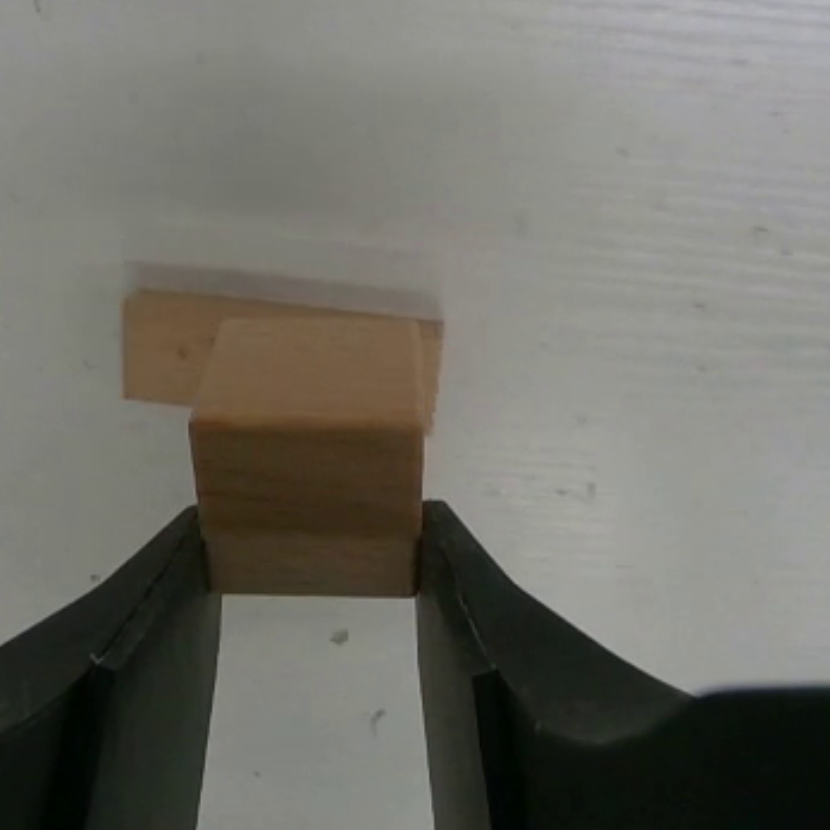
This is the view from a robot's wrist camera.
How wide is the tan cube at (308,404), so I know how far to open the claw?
roughly 3.1 cm

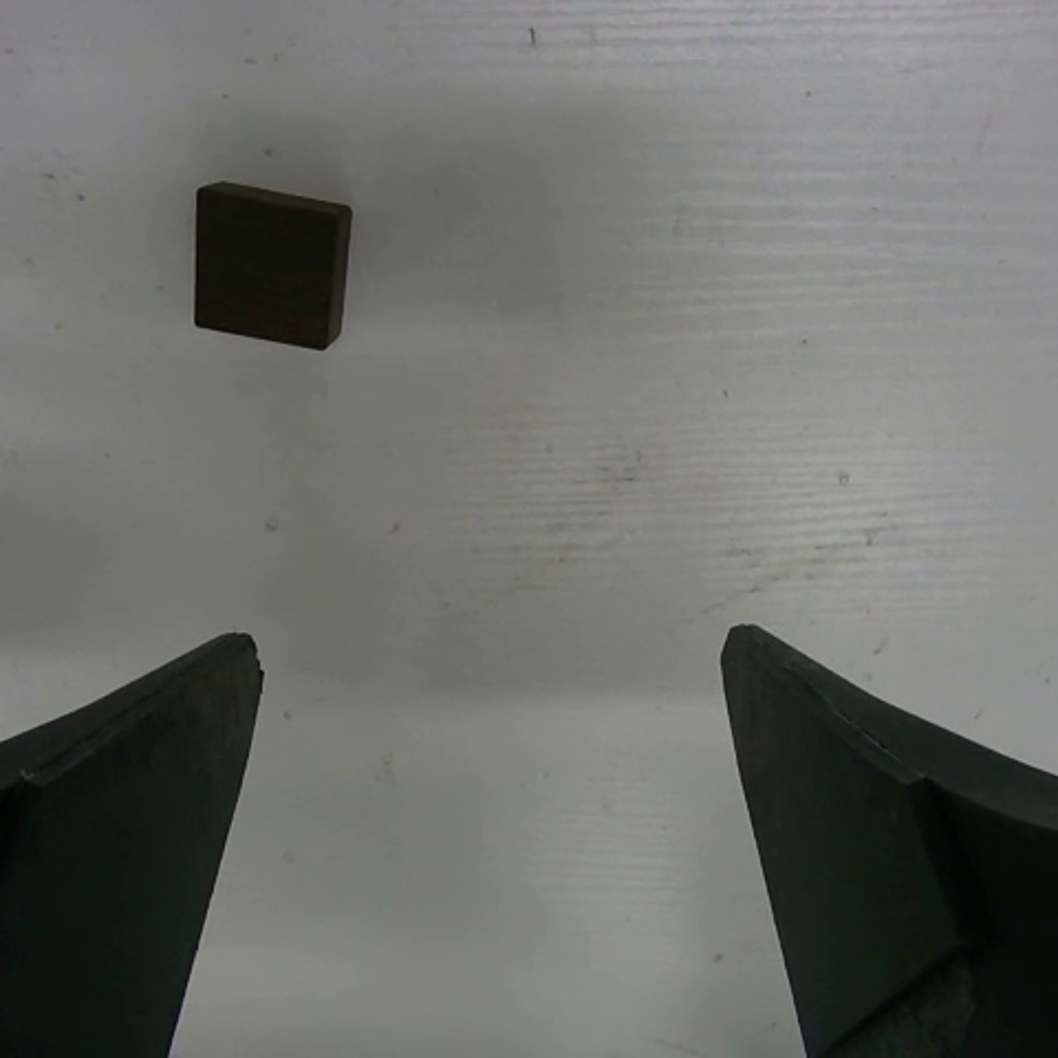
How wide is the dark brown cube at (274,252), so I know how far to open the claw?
roughly 3.1 cm

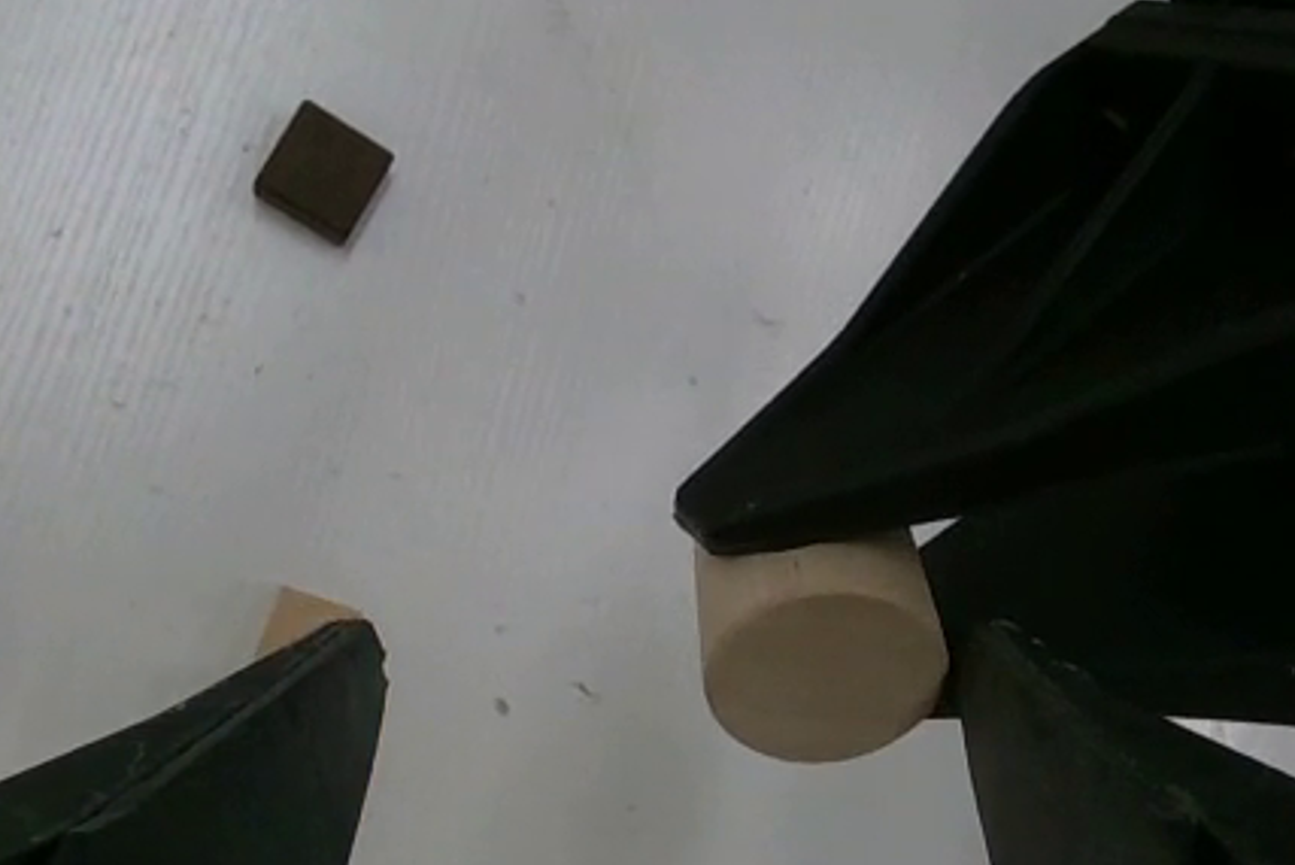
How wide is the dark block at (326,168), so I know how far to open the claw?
roughly 3.0 cm

